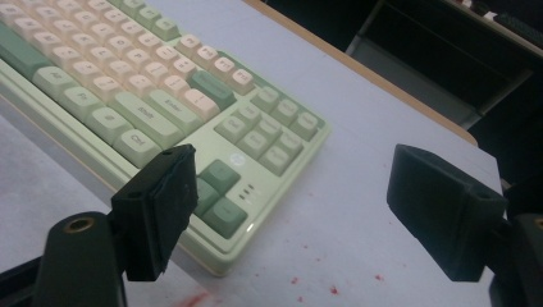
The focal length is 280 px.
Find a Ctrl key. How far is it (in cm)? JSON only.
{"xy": [135, 145], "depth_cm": 16.2}
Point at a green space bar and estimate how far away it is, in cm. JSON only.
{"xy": [23, 58], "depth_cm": 17.4}
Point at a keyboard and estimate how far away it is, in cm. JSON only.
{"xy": [127, 88], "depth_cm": 19.2}
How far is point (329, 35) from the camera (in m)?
1.637
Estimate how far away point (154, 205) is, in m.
0.068
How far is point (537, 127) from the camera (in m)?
1.340
